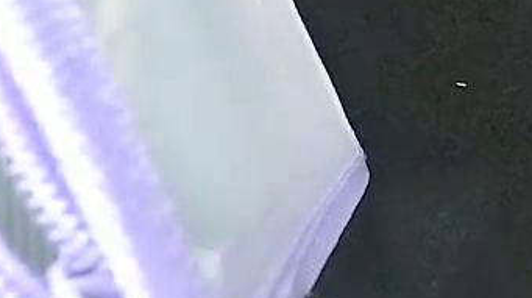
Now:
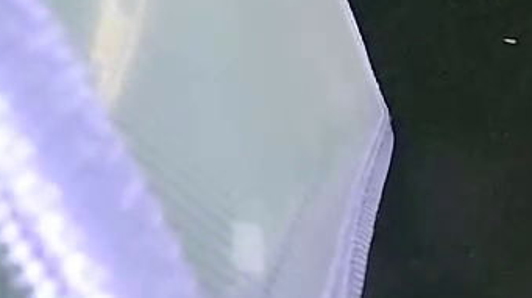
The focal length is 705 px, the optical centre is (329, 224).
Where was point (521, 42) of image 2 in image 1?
[471, 85]
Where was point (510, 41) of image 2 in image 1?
[462, 84]
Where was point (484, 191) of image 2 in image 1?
[444, 221]
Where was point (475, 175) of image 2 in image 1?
[435, 207]
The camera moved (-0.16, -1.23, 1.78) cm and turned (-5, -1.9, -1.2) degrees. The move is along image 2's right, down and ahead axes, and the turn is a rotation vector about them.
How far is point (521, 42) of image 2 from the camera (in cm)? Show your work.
Same point in image 1: (471, 85)
Lens distortion: small
With the camera's turn undone = (471, 85) rotated by (5, 1.9, 1.2) degrees = (502, 22)
Disparity in y = 22 - 42 = -20 px
Pixels from centre = 22 - 224 = -202 px
Depth = (focal length * move down - pixels from centre * move ahead) / disparity = (705 * (-1.23) - (-202) * 1.78) / (-20) = (-867.15 - (-359.56)) / (-20) = -507.59 / (-20) = 25.4 cm
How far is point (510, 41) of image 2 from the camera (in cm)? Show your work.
Same point in image 1: (462, 84)
Lens distortion: small
With the camera's turn undone = (462, 84) rotated by (5, 1.9, 1.2) degrees = (493, 21)
Disparity in y = 21 - 41 = -20 px
Pixels from centre = 21 - 224 = -203 px
Depth = (focal length * move down - pixels from centre * move ahead) / disparity = (705 * (-1.23) - (-203) * 1.78) / (-20) = (-867.15 - (-361.34)) / (-20) = -505.81 / (-20) = 25.3 cm
